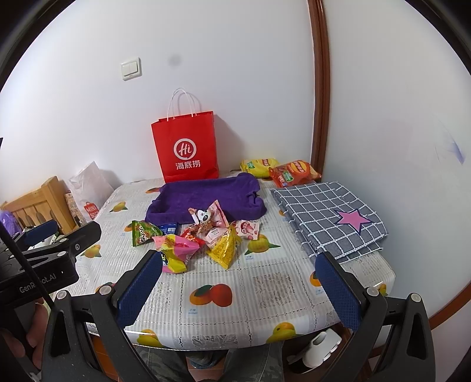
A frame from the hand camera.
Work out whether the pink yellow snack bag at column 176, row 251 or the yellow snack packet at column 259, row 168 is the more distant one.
the yellow snack packet
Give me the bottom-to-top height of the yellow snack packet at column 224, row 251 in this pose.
5.8cm
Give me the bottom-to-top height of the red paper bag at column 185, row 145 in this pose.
26.1cm
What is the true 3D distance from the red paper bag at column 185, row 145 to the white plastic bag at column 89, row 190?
49.3cm
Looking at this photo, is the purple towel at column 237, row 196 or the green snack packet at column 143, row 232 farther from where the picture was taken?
the purple towel
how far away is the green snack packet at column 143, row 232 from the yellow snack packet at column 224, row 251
22.6cm
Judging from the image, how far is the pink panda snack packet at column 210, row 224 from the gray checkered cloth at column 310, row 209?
27.8cm
